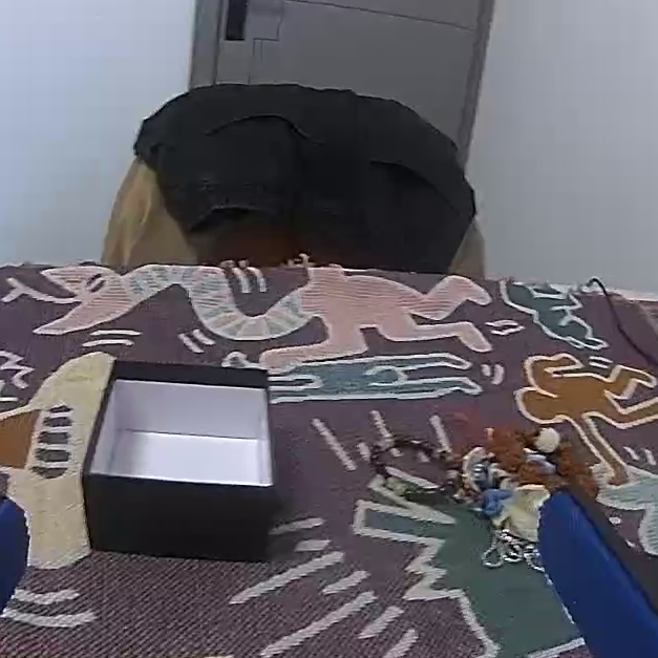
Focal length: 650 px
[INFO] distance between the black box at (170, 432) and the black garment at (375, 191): 52.0 cm
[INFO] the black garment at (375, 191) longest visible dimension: 47.6 cm
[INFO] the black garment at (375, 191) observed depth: 85.6 cm
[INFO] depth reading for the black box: 44.4 cm
